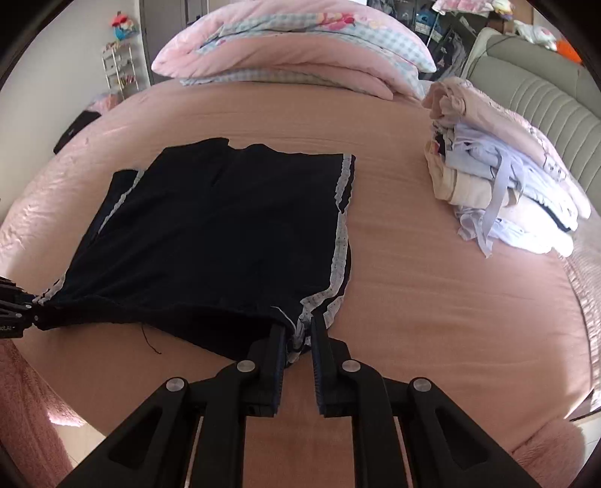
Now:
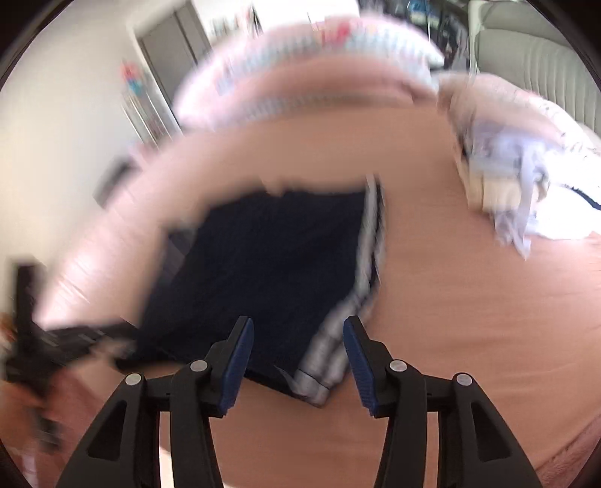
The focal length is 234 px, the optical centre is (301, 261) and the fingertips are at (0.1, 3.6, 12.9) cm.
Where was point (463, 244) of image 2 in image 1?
[428, 231]
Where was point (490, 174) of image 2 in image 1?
[465, 171]
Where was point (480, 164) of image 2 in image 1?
[458, 158]
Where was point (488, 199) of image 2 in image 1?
[458, 193]
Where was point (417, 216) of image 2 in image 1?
[385, 197]
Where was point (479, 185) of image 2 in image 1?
[452, 178]
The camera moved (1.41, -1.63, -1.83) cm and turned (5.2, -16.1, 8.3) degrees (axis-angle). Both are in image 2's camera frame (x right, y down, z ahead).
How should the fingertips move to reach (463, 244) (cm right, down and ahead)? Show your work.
In image 1: (428, 231)
Lens distortion: too large to triangulate
Depth by eye ≈ 17.4 cm
Right of the camera ≈ 14.7 cm
Down from the camera ≈ -1.6 cm
Offset = (right, down, depth) − fingertips = (14.7, -1.6, 17.4) − (0.1, 3.6, 12.9) = (14.6, -5.2, 4.5) cm
If I closed now, would that point be between the fingertips? no
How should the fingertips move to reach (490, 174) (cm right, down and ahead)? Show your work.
In image 1: (465, 171)
Lens distortion: too large to triangulate
Depth by eye ≈ 17.9 cm
Right of the camera ≈ 20.9 cm
Down from the camera ≈ -9.6 cm
Offset = (right, down, depth) − fingertips = (20.9, -9.6, 17.9) − (0.1, 3.6, 12.9) = (20.8, -13.2, 5.0) cm
If I closed now, would that point be between the fingertips? no
